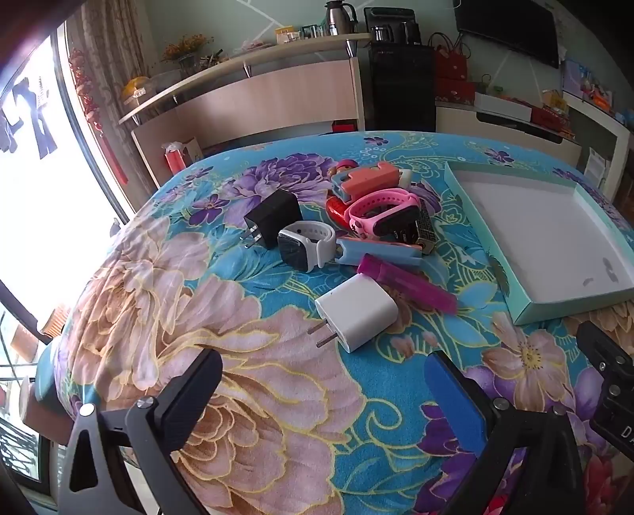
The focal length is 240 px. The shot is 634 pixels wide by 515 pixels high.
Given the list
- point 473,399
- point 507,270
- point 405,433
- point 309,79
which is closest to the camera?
point 473,399

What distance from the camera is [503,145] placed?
35.4cm

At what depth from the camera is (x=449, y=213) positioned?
0.245 m

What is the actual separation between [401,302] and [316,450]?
12.4cm

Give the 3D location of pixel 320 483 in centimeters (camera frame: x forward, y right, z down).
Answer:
(10.6, -0.1, 12.0)

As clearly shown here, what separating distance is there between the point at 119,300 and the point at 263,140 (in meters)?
1.688

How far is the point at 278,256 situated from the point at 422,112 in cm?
130.4

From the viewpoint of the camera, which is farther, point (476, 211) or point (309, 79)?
point (309, 79)

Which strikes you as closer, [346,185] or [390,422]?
[390,422]

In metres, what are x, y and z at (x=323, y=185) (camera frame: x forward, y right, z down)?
(0.314, 0.003, -0.128)

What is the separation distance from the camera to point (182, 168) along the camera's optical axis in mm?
1145

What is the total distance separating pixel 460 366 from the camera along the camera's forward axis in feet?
0.451

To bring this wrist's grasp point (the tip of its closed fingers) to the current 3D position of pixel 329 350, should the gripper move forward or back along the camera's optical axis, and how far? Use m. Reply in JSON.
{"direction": "forward", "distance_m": 0.034}

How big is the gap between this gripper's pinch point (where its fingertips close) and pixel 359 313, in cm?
3.6

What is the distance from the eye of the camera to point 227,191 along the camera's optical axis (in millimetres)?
344

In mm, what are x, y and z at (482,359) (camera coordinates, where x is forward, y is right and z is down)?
(136, 113, 56)

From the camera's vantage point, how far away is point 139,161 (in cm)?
103.3

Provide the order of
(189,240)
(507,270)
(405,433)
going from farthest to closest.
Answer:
(189,240)
(507,270)
(405,433)

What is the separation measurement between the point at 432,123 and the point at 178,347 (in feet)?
4.780

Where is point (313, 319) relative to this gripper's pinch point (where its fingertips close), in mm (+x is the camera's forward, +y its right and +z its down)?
(52, -6, -5)

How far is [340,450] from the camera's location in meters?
0.119

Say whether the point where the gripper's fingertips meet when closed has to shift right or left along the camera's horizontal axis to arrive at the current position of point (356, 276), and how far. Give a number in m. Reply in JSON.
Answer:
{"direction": "right", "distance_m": 0.025}

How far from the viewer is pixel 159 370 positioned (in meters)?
0.170

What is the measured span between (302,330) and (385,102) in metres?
1.320

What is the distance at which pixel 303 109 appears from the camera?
1.213 meters

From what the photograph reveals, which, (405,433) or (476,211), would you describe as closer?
(405,433)

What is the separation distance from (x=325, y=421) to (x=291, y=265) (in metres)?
0.134
